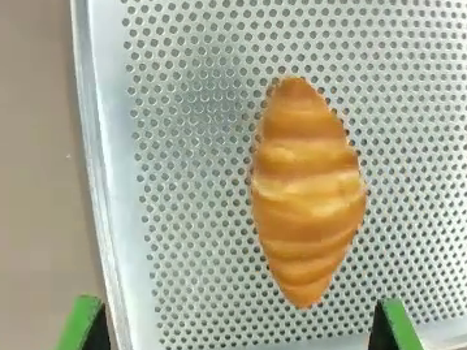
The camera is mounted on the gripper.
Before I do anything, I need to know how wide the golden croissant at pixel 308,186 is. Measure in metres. Approx. 0.064 metres
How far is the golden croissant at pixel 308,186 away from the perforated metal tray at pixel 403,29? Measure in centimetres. Approx. 12.2 centimetres
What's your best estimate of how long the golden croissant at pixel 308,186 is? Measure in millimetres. Approx. 126 millimetres
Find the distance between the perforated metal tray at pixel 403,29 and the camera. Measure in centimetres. Approx. 27.9 centimetres
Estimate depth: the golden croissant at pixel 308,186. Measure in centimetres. Approx. 25.7 centimetres
